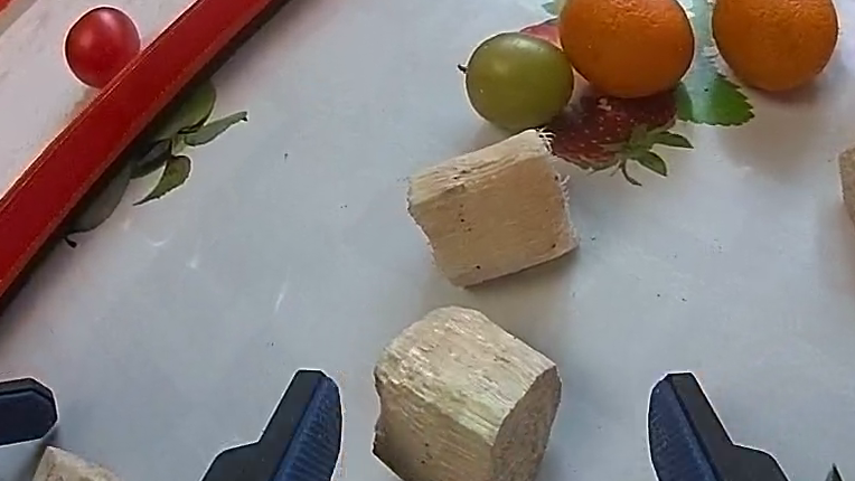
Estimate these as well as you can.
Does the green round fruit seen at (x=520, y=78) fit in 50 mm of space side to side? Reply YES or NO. YES
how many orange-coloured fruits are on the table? two
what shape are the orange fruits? round, like balls
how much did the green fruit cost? can't tell from the photo
